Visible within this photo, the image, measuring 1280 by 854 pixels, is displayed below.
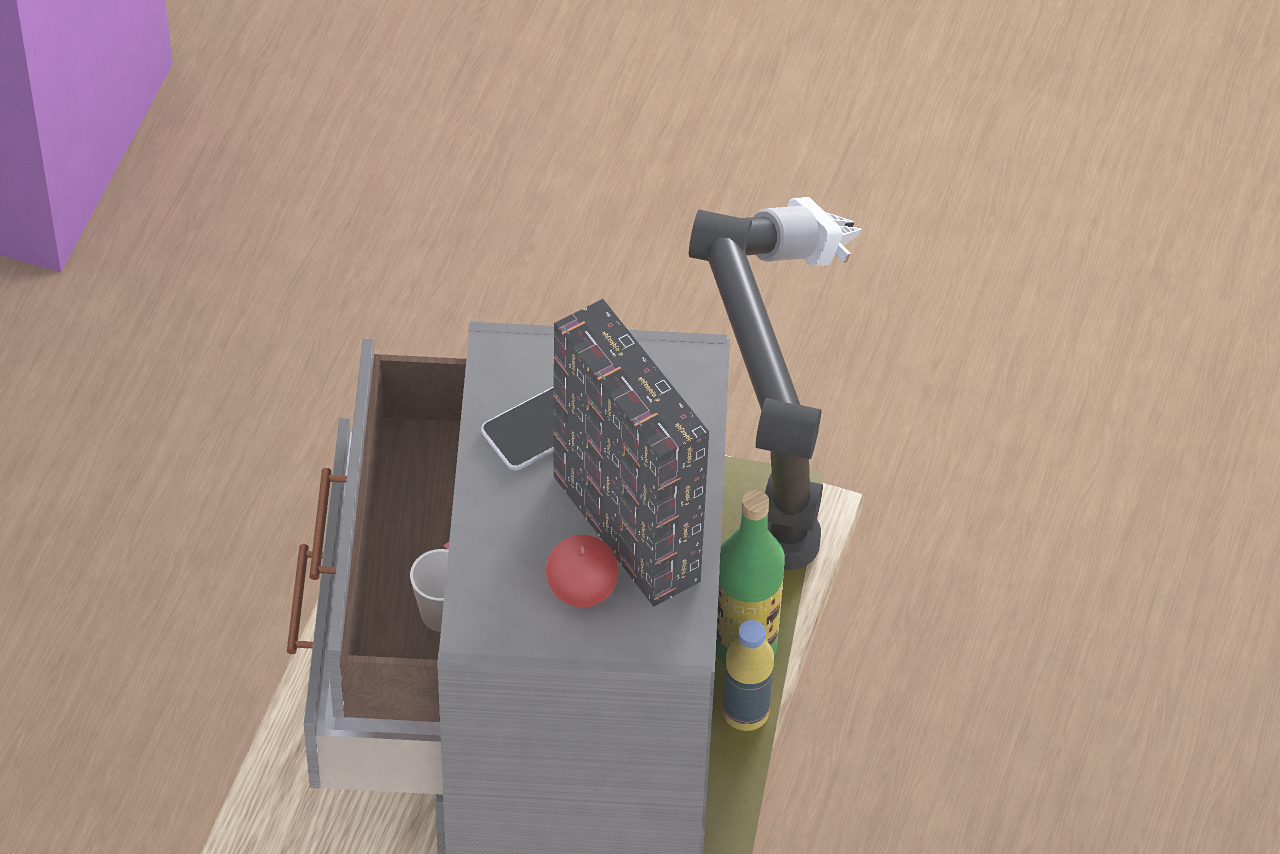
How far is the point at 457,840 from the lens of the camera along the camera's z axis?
4.425 meters

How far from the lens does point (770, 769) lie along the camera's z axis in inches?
219.54

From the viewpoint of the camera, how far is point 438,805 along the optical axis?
173.30 inches

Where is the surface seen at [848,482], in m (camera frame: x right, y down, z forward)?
(0.308, 0.082, 5.863)

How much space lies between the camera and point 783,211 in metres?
4.698

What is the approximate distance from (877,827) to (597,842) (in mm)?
1178

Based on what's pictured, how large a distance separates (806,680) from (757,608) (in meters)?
1.108

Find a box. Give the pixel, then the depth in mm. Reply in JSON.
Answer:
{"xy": [629, 452], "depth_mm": 4016}

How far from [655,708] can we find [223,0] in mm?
2515

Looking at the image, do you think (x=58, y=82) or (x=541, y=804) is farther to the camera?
(x=58, y=82)

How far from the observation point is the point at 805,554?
4742 mm

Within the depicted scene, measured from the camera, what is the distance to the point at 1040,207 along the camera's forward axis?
20.248 feet

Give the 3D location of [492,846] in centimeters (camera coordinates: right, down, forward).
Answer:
(-16.4, 46.8, 443.3)

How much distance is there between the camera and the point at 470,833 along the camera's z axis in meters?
4.411

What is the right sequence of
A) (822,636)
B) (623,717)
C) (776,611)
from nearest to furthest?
1. (623,717)
2. (776,611)
3. (822,636)

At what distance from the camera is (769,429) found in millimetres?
4434

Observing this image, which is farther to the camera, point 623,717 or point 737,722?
point 737,722

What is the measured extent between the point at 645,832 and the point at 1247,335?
1.972m
